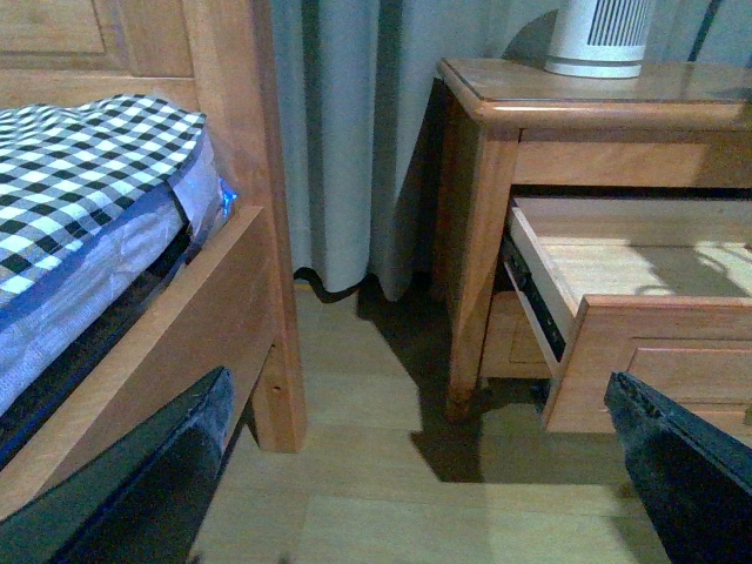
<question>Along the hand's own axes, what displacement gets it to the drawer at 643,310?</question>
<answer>right: 16.6 centimeters, down: 9.5 centimeters and forward: 17.9 centimeters</answer>
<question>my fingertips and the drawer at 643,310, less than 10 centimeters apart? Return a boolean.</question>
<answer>false</answer>
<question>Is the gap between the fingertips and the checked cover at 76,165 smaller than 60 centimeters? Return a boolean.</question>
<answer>true</answer>
